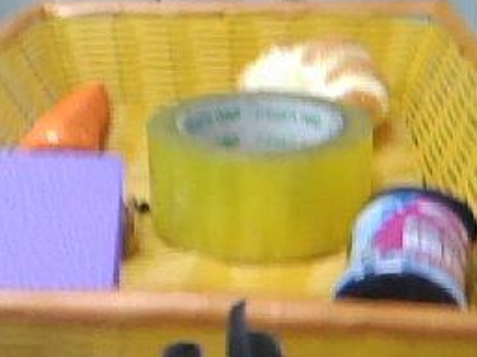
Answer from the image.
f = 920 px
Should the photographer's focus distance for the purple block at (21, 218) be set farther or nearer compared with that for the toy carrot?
nearer
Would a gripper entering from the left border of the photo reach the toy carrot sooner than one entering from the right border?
yes
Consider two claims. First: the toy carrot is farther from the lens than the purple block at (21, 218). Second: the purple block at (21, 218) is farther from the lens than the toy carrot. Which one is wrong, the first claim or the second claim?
the second claim
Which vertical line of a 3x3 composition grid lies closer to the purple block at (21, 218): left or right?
left
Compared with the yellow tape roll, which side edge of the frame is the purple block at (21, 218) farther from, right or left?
right
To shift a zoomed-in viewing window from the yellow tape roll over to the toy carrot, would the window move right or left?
left
